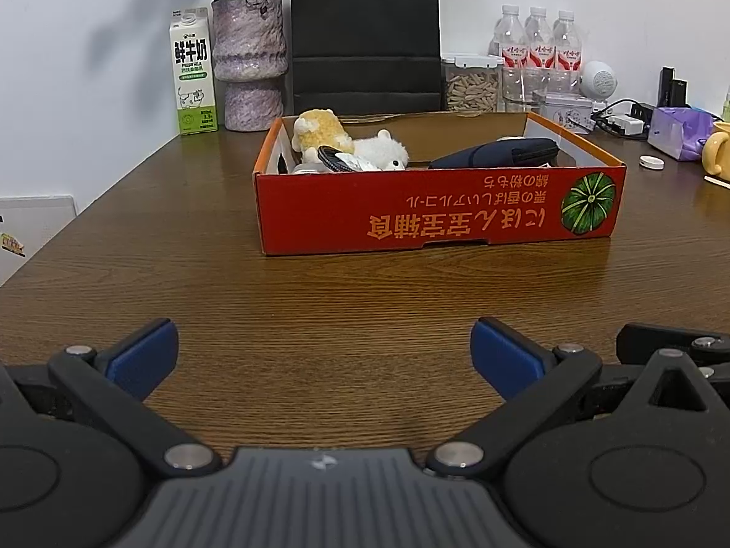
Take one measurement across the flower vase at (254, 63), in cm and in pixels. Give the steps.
True size ≈ 12.9 cm
Opposite edges: (213, 66), (286, 61)
Size in the image = √((286 - 213)² + (66 - 61)²) = 73 px
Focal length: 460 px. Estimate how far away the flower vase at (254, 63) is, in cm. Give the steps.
Distance from the camera = focal length · true size / size in the image = 460 · 12.9 / 73 = 81.3 cm
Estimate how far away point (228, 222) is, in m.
0.453
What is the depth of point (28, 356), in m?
0.260
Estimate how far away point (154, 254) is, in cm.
39.6
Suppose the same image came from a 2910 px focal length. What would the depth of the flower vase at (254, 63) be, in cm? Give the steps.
Distance from the camera = focal length · true size / size in the image = 2910 · 12.9 / 73 = 514.2 cm
